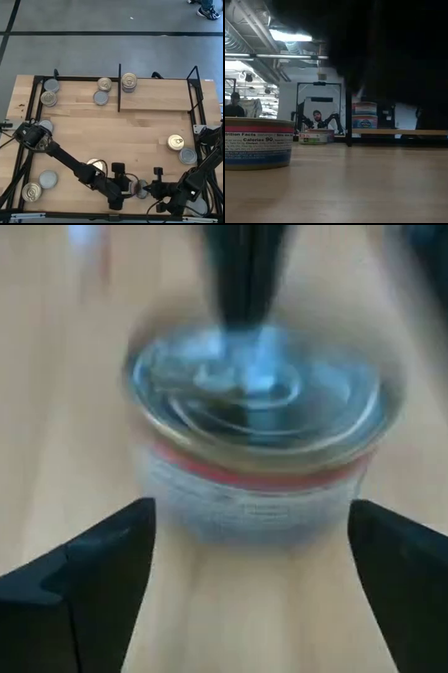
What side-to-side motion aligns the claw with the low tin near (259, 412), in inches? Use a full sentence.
Laterally, the low tin near (259, 412) lies away from the gripper tips by 0.2 inches to the right.

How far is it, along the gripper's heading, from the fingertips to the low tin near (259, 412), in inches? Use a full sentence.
Moving straight along its axis, the tool tip reaches the level of the low tin near (259, 412) after 1.4 inches.

